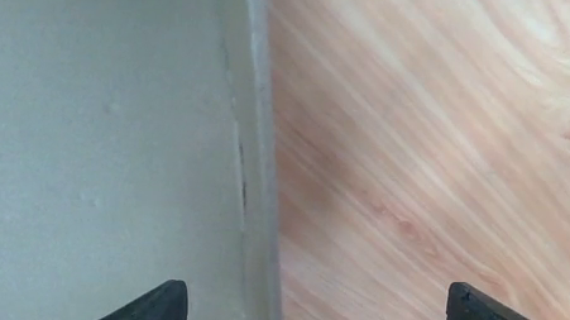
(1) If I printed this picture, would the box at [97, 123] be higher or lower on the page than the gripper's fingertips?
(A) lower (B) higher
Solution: B
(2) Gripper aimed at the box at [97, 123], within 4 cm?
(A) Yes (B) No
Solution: B
